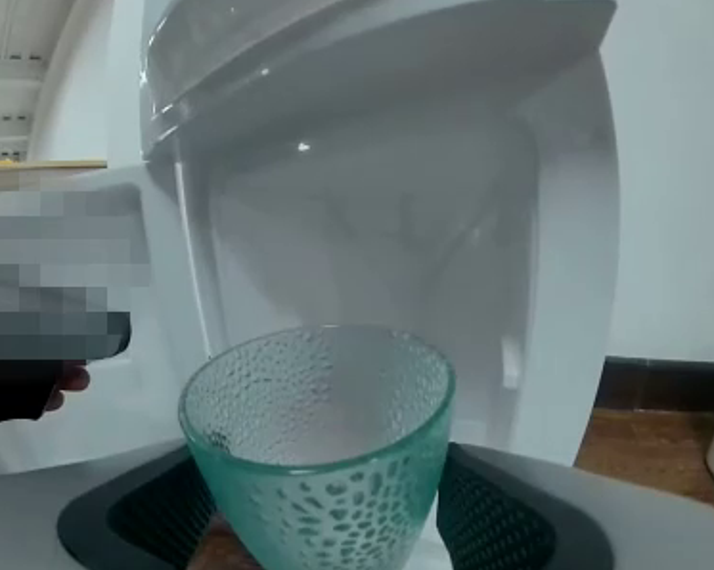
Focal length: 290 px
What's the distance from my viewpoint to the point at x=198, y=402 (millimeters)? Approximately 71 mm.
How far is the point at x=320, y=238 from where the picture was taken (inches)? 13.3 in or so.
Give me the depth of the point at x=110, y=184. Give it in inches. Close to 7.2 in.
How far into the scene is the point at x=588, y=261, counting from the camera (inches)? About 4.3 in.
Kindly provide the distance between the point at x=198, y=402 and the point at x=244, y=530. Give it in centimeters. About 3.8 cm, straight-line.
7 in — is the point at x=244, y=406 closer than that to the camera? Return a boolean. true
